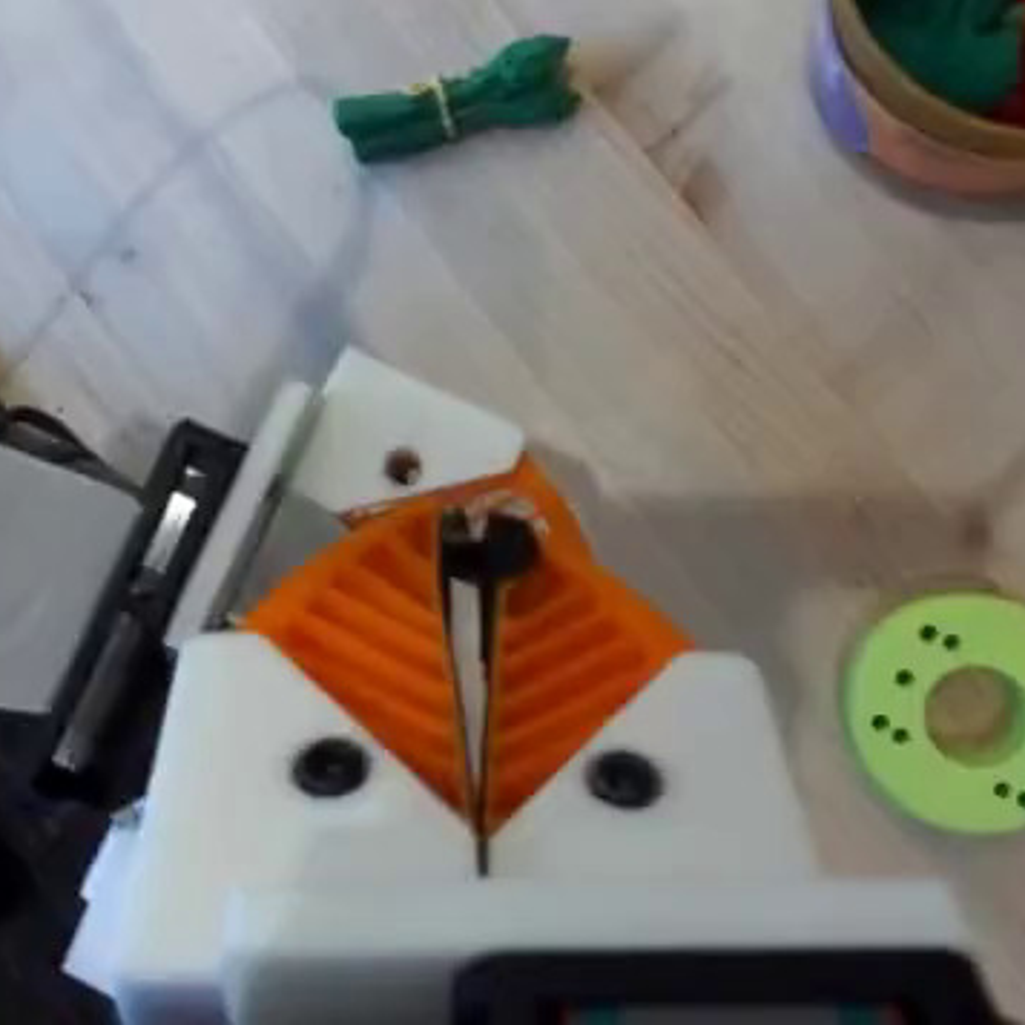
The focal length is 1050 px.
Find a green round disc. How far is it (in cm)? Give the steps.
Pixel: (994, 785)
Edges: (973, 595), (973, 831)
Size in pixels = 831 − 595 = 236 px
Physical size ≈ 8.7 cm
Distance from the camera = focal length × physical size / size in pixels = 1050 × 8.7 / 236 = 38.7 cm
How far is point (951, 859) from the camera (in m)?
0.408
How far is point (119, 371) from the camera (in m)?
0.464
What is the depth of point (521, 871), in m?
0.124
